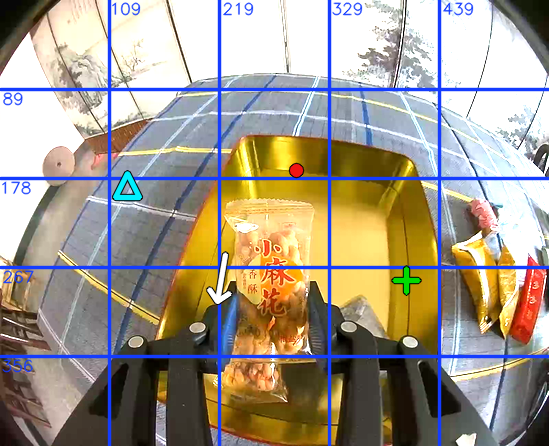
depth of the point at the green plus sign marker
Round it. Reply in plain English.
Its depth is about 6 inches.
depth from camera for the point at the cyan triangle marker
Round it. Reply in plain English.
The depth is 10 inches.
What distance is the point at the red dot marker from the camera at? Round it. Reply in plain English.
Depth: 9 inches.
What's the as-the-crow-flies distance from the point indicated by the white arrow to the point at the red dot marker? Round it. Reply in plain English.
Roughly 6 inches in a straight line.
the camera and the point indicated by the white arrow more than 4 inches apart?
yes
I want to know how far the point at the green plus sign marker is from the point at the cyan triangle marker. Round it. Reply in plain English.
That's roughly 14 inches.
